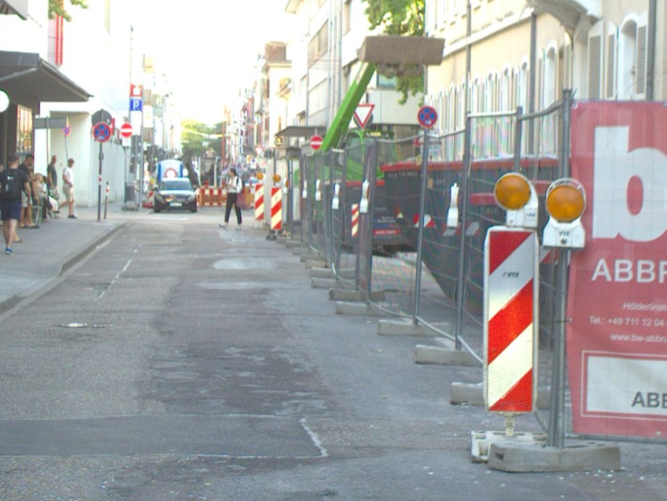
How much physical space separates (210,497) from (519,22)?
144ft

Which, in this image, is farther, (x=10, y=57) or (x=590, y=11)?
(x=10, y=57)

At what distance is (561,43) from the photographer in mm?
47541

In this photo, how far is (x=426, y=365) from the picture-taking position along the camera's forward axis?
2015cm

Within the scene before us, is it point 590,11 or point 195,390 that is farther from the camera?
point 590,11

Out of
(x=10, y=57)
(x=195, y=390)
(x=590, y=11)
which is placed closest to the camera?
(x=195, y=390)

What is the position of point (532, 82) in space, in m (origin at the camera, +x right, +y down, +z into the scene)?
(4.29, -3.60, 51.34)

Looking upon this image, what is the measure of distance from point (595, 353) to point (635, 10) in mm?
26693

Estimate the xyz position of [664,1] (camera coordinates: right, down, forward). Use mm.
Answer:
(5055, -3776, 36484)

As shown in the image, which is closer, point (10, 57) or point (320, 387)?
point (320, 387)

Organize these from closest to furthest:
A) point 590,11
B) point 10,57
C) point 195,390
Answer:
1. point 195,390
2. point 590,11
3. point 10,57

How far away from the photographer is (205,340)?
22.2 m

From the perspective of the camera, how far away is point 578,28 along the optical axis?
45.2 meters

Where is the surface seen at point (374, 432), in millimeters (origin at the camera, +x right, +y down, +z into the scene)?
(257, 1130, 14864)

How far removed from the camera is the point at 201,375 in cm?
1872

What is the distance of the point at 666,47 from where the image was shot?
36183 mm

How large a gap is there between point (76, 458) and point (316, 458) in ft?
4.54

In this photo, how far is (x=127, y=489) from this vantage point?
1202cm

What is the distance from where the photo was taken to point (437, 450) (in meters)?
14.0

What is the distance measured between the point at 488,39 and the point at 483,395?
145 ft

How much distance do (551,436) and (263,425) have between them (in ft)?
5.99

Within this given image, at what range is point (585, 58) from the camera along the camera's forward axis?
44061 mm

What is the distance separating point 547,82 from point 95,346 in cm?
2980
